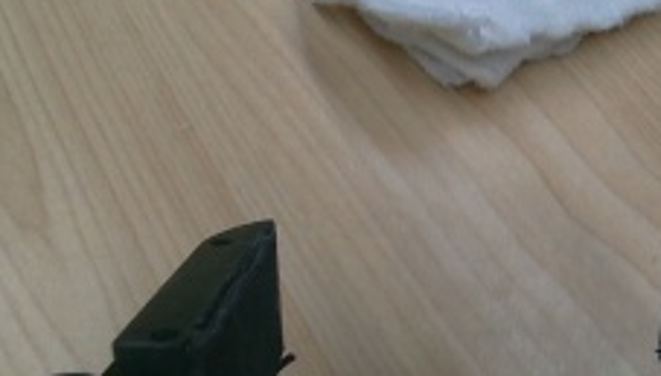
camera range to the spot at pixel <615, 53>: 17.5 centimeters
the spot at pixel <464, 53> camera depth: 16.2 centimeters
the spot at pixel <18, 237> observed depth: 14.7 centimeters
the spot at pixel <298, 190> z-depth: 15.4 centimeters
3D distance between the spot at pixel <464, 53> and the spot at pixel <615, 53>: 5.0 centimeters
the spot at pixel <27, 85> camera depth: 16.2 centimeters
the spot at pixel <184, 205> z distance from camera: 15.1 centimeters
